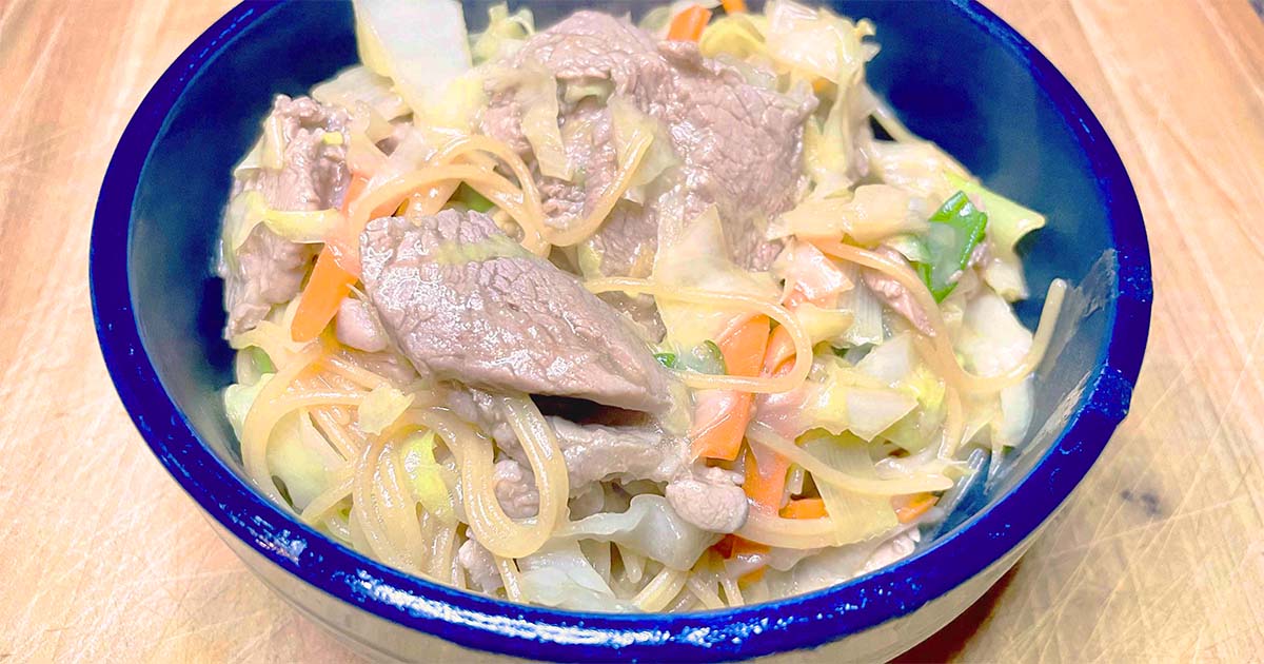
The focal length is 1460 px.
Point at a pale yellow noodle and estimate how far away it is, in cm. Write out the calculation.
Position in the image: (937, 327)
Edge pixels: (809, 238), (1037, 365)
Size in pixels = sqrt((1037 - 809)^2 + (365 - 238)^2) = 261 px
Real size ≈ 4.4 cm
Distance from the camera = focal length * real size / size in pixels = 1460 * 4.4 / 261 = 24.6 cm
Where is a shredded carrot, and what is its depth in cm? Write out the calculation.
Position in the image: (327, 279)
Edge pixels: (302, 342), (362, 177)
Size in pixels = sqrt((362 - 302)^2 + (342 - 177)^2) = 176 px
Real size ≈ 2.8 cm
Distance from the camera = focal length * real size / size in pixels = 1460 * 2.8 / 176 = 23.2 cm
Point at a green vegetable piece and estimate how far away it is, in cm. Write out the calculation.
Position in the image: (950, 242)
Edge pixels: (935, 299), (967, 197)
Size in pixels = sqrt((967 - 935)^2 + (299 - 197)^2) = 107 px
Real size ≈ 1.8 cm
Distance from the camera = focal length * real size / size in pixels = 1460 * 1.8 / 107 = 24.6 cm
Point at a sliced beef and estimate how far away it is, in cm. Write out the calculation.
Position in the image: (695, 122)
Edge pixels: (508, 64), (794, 194)
Size in pixels = sqrt((794 - 508)^2 + (194 - 64)^2) = 314 px
Real size ≈ 5.4 cm
Distance from the camera = focal length * real size / size in pixels = 1460 * 5.4 / 314 = 25.1 cm
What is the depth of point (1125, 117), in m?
0.318
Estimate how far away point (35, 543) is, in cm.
25.0
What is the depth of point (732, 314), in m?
0.233
